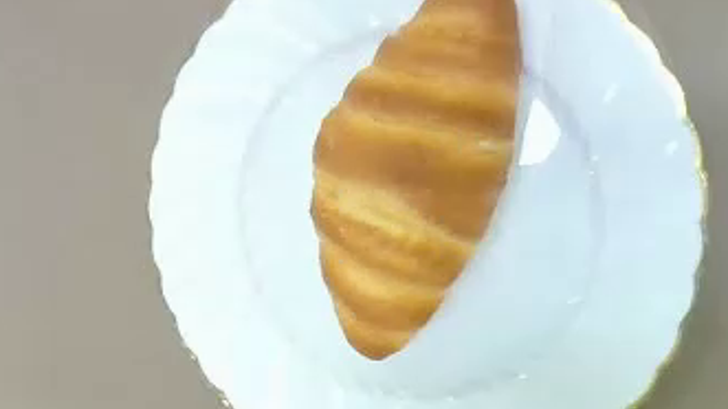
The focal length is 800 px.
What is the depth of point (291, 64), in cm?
28.4
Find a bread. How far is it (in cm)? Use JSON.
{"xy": [414, 150], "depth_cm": 25.0}
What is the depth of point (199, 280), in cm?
30.9
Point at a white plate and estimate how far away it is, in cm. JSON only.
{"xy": [555, 328], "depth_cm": 29.9}
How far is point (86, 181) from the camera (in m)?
0.33
